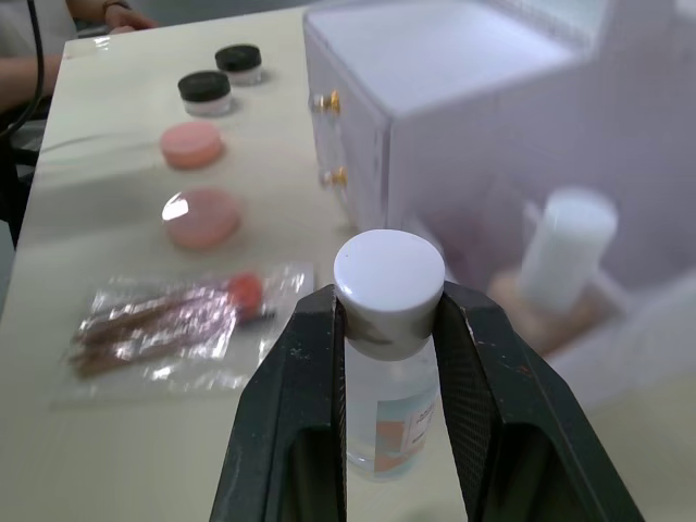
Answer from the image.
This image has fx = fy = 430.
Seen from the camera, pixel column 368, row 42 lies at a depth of 257 mm.
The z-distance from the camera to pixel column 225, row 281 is 293 mm.
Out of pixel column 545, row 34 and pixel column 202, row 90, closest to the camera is pixel column 545, row 34.
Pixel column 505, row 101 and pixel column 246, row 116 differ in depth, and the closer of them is pixel column 505, row 101.
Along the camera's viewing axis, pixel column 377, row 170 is 226 mm out.
